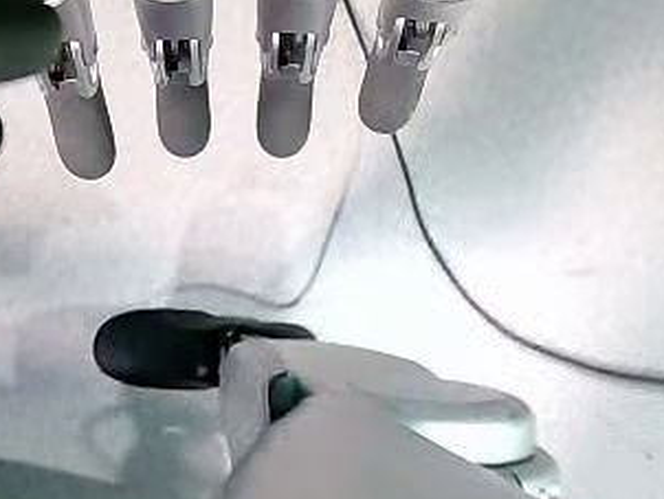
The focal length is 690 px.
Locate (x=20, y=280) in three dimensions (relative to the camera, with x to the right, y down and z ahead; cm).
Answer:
(-27.8, 2.6, 58.9)

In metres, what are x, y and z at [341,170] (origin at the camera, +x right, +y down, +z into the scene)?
(0.007, -0.071, 0.642)

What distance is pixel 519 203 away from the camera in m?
0.664

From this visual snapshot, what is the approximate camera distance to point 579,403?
0.670 metres

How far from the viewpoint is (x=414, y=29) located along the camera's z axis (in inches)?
6.22

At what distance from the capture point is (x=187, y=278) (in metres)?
0.612

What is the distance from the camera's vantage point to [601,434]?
672 millimetres

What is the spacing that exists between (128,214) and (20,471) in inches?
9.79

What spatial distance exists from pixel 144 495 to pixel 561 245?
0.435m

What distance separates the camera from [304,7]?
0.161 m

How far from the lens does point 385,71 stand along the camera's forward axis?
0.175m

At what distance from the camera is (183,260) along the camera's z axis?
24.18 inches

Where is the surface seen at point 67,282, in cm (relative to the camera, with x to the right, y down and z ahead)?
(-23.7, 2.8, 59.5)

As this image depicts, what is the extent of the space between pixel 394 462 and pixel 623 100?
22.20 inches

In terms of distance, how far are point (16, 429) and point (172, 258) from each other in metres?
0.207

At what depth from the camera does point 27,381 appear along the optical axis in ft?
1.896

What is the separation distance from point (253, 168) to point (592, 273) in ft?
1.047

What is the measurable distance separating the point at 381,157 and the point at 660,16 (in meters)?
0.273
